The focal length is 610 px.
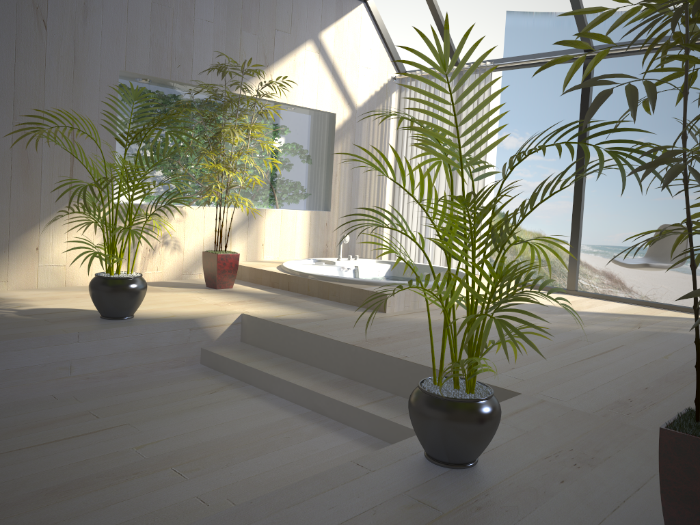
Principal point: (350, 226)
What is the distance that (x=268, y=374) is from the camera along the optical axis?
3.01 m

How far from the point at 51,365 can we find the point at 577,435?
2.32 metres

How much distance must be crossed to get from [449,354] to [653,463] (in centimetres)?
122

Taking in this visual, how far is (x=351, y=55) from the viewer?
6059mm

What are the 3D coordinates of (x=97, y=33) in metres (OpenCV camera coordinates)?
(-1.77, -1.35, 4.25)

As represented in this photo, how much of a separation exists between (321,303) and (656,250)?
256cm

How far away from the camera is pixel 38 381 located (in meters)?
2.81

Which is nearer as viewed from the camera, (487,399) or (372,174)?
(487,399)

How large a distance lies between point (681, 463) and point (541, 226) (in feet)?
46.5

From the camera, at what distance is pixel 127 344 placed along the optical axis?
312 cm

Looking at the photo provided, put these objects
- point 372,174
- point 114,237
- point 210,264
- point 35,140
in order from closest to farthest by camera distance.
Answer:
point 114,237
point 35,140
point 210,264
point 372,174

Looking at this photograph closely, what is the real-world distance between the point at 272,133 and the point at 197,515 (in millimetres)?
4037

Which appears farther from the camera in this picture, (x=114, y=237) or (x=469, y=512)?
(x=114, y=237)

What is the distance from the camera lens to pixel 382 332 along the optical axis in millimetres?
3319

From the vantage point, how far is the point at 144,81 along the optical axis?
4.57 meters

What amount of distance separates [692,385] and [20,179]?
400cm

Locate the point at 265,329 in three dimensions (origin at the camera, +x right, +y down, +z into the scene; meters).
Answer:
(-0.48, 0.59, 3.47)

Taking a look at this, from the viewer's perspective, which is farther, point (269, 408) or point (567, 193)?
point (567, 193)

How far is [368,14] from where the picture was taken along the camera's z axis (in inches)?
244

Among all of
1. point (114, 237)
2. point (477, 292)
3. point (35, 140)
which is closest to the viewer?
point (477, 292)

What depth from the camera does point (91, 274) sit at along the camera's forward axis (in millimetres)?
4343

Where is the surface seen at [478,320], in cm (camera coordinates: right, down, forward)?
(32, 23, 149)

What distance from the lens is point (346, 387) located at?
2869mm
